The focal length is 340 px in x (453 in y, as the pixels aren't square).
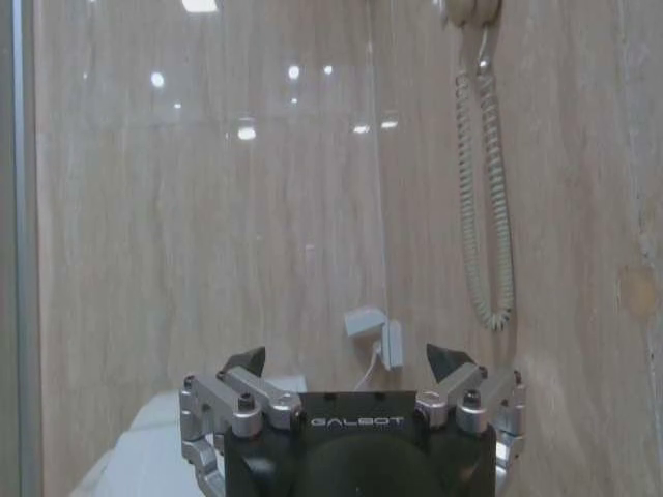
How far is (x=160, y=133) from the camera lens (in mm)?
971

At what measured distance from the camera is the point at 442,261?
0.548 meters

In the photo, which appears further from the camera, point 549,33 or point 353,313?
point 353,313

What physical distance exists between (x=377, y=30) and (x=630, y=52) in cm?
85.1

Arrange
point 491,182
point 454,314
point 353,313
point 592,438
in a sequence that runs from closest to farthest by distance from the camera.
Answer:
point 592,438 → point 491,182 → point 454,314 → point 353,313

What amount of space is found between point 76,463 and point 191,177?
2.054 feet

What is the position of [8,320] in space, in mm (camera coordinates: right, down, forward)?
(-847, 126, 864)

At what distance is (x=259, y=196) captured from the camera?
0.980m

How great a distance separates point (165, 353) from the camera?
0.896m

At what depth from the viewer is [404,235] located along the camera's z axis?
760 mm

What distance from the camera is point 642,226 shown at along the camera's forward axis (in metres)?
0.223

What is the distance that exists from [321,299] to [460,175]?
1.816 feet

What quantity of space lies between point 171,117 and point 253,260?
402 millimetres

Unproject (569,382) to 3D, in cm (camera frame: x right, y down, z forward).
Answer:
(20.3, 8.2, 28.6)

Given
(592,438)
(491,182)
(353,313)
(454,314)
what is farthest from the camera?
(353,313)

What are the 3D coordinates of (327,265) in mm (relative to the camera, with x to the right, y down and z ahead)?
(-19, 22, 968)

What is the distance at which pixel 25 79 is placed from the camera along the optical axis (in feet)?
3.067

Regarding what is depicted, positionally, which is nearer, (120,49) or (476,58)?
(476,58)

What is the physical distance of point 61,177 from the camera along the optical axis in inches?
36.67

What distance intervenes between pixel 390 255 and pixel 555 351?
1.951 feet

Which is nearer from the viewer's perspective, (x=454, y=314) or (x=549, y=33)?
(x=549, y=33)

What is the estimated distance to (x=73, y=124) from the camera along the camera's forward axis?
950 mm

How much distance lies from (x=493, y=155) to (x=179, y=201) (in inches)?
33.63
